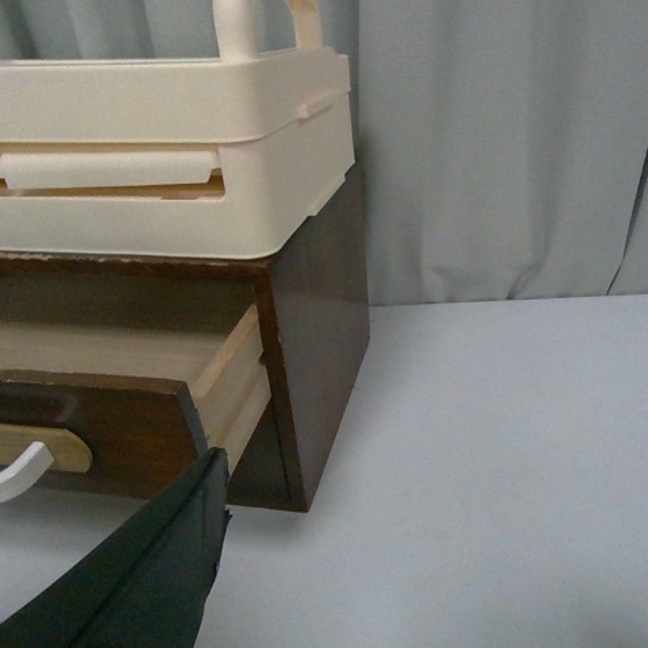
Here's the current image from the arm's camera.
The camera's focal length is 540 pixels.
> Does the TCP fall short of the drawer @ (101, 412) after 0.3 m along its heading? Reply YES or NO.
NO
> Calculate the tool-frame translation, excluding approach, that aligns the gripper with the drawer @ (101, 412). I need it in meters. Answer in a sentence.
The sideways and vertical offset from the gripper's axis to the drawer @ (101, 412) is 0.139 m left and 0.087 m down.
